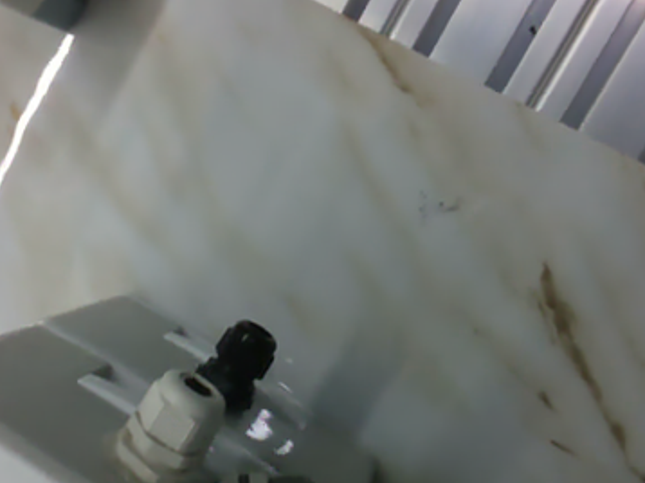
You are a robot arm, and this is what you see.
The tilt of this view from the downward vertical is 9 deg.
